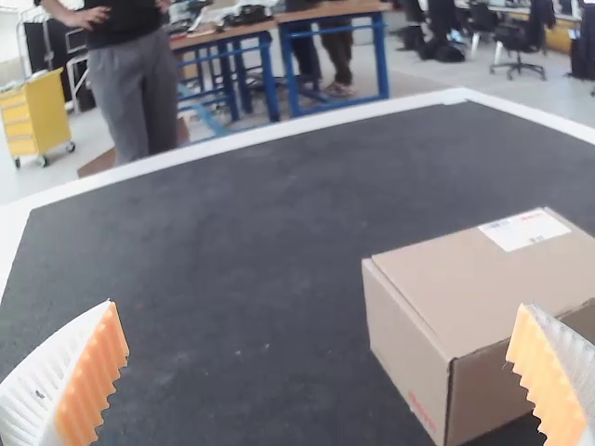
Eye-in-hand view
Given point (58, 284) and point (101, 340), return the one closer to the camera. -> Point (101, 340) is the nearer one.
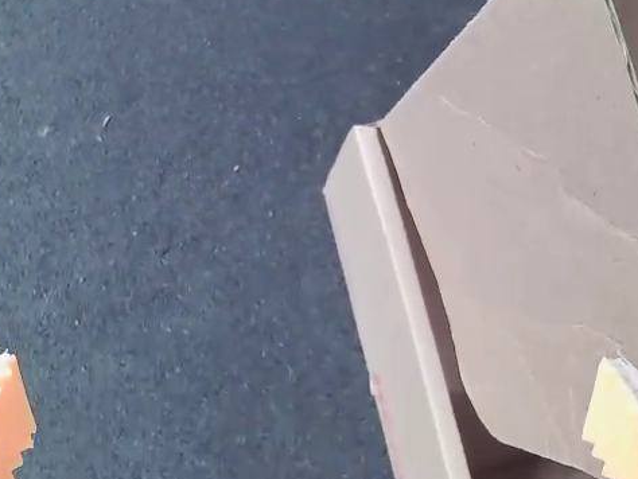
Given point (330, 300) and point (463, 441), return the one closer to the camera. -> Point (463, 441) is the nearer one.
